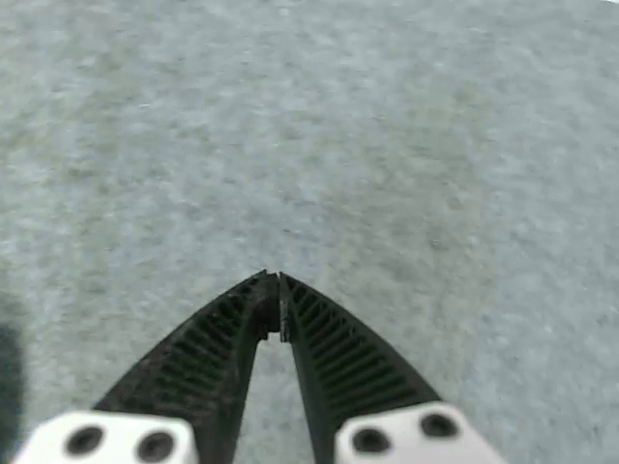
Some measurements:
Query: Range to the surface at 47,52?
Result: About 223 mm from the camera.
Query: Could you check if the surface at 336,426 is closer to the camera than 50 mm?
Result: No.
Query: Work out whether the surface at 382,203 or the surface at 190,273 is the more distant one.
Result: It's the surface at 382,203.
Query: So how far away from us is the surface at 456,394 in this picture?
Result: About 251 mm from the camera.
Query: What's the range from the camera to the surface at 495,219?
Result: Depth: 277 mm.
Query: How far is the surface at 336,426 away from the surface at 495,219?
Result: 231 mm or so.
